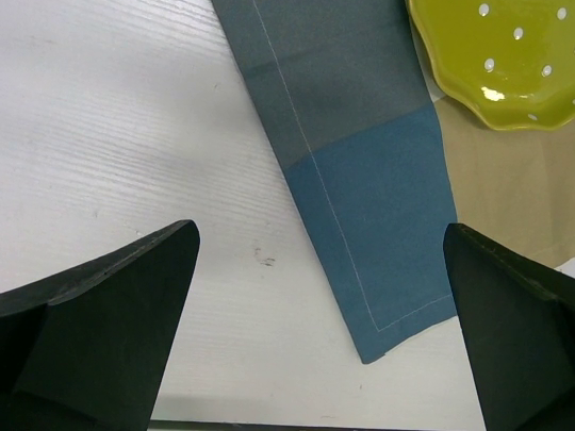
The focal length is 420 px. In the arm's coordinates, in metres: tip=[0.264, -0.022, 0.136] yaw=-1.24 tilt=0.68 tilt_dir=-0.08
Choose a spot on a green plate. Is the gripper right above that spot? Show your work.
Green plate: pixel (538, 13)
Spot straight below the gripper: (268, 159)
Offset right in the image ≈ 0.178 m
Offset up in the image ≈ 0.091 m
Image right, in the arm's axes = (cos(yaw), sin(yaw)) = (cos(-1.24), sin(-1.24)) = (0.325, -0.946)
Image up, in the arm's axes = (-sin(yaw), cos(yaw)) = (0.946, 0.325)
Move = offset right * image right + offset up * image up = 0.178 * (0.325, -0.946) + 0.091 * (0.946, 0.325) = (0.144, -0.139) m
New position = tip + move = (0.264, -0.022) + (0.144, -0.139) = (0.408, -0.161) m
Length of the move = sqrt(0.144^2 + (-0.139)^2) = 0.200 m
Lined up (within 0.02 m)? 0.200 >= 0.02, so no
